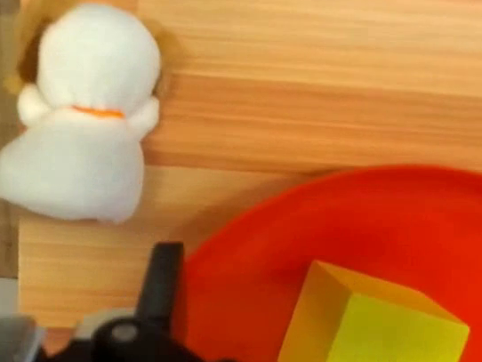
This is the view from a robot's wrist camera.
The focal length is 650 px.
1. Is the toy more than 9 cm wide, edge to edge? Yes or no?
No
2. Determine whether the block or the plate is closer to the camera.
block
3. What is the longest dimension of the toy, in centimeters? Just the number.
7.2
